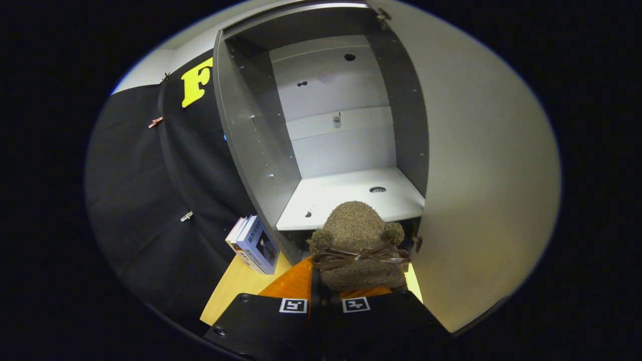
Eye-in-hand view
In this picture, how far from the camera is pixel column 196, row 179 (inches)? About 26.5 in.
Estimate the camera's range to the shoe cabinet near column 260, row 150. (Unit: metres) About 0.329 m.
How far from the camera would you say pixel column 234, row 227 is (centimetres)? About 48.5 cm.
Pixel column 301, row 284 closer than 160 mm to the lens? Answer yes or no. Yes.
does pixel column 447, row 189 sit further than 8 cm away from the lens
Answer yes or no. Yes.
